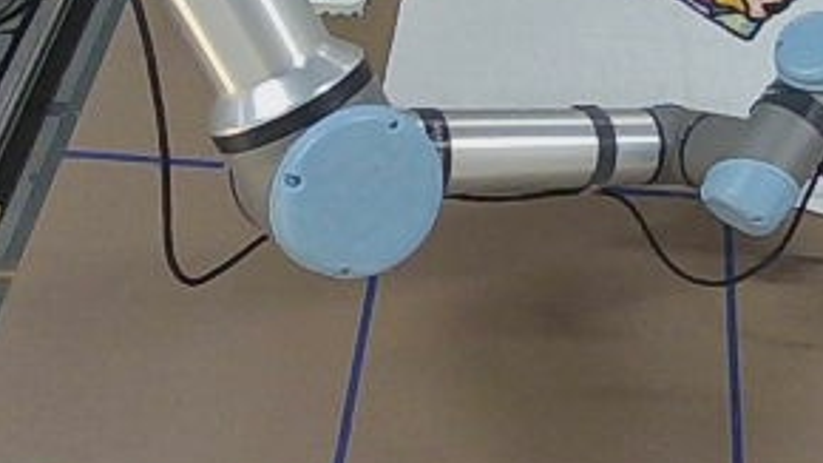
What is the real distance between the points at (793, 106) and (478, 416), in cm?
44.7
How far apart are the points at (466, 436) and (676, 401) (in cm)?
22.0
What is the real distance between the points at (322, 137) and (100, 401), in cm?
59.3
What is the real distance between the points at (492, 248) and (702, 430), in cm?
31.0
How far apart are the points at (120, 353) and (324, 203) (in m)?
0.571
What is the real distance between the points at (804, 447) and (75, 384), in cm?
75.7
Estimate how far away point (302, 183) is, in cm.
65.3
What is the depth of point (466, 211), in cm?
122.3
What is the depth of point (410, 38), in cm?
138.0
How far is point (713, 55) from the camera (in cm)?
136.3
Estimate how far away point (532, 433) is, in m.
1.066
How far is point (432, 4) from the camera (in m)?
1.419
